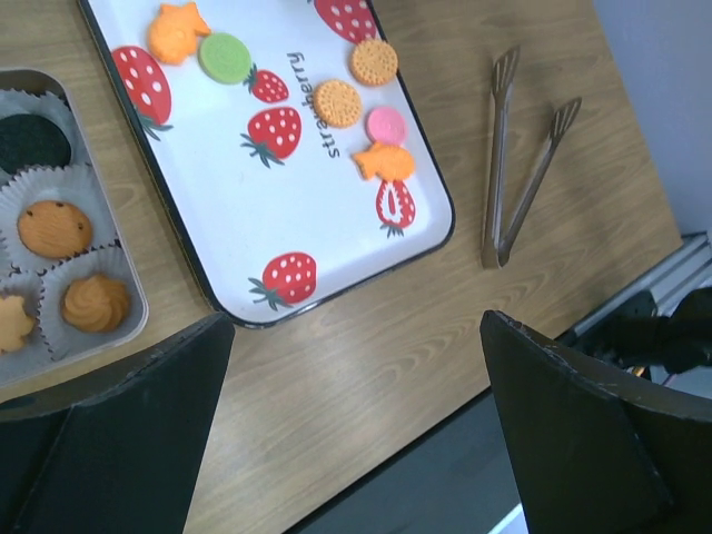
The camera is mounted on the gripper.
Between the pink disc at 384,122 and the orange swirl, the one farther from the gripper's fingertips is the pink disc.
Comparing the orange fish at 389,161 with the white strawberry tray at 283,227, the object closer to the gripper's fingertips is the white strawberry tray.
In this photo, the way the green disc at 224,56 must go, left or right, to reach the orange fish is right.
